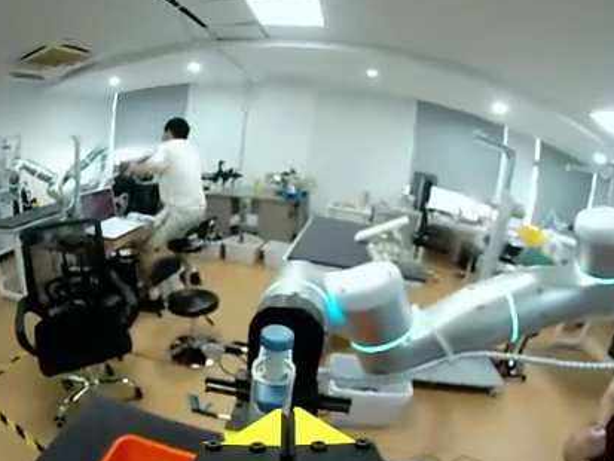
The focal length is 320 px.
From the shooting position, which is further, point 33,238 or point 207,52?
point 207,52

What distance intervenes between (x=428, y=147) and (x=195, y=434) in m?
5.068

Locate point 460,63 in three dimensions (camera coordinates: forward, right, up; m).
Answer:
(2.793, 1.644, 1.891)

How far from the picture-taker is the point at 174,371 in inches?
64.79

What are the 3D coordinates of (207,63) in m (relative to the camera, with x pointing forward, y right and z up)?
(3.741, -1.276, 2.355)

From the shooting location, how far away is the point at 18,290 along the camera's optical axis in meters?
2.170

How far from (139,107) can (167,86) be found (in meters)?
0.692

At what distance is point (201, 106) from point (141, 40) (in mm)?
2111

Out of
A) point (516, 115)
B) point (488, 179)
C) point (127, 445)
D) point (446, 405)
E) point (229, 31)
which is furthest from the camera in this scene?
point (488, 179)

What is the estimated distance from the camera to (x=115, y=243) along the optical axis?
62.94 inches

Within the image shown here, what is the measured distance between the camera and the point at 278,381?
0.155m

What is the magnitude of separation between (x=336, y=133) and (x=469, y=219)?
250.3 centimetres

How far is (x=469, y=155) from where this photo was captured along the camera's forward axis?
15.247ft

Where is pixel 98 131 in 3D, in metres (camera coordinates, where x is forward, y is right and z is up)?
(4.907, -3.864, 2.114)

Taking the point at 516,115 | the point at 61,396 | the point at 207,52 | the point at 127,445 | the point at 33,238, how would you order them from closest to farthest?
1. the point at 127,445
2. the point at 33,238
3. the point at 61,396
4. the point at 207,52
5. the point at 516,115

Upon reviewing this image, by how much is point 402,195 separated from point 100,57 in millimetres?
4787

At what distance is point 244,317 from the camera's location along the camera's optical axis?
2.370m

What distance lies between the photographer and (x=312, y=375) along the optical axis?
246 mm

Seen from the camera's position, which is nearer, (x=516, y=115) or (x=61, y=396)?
(x=61, y=396)

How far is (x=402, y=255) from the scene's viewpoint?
66.02 inches

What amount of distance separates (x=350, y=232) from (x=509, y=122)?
403.1cm

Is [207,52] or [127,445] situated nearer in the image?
[127,445]

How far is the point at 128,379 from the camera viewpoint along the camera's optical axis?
1.368 metres
